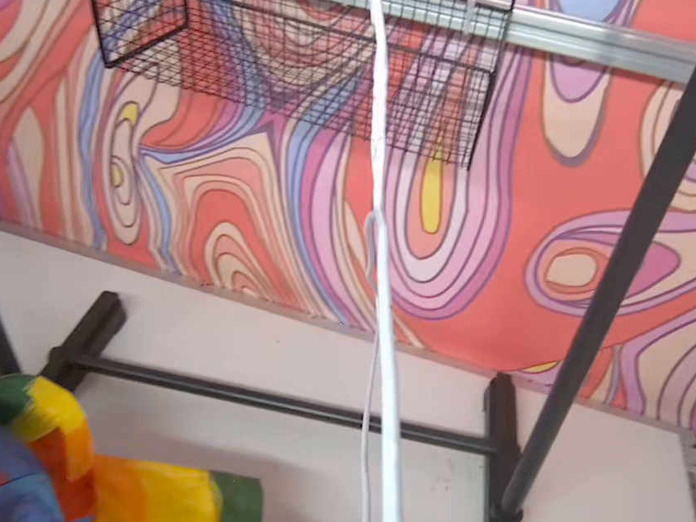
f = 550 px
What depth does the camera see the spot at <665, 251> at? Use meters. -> 0.654
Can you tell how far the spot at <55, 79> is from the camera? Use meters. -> 0.818
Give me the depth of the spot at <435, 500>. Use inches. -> 25.2
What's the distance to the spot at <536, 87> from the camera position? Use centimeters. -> 61.3
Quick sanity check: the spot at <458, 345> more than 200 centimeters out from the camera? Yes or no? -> no
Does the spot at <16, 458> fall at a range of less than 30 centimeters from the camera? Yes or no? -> no
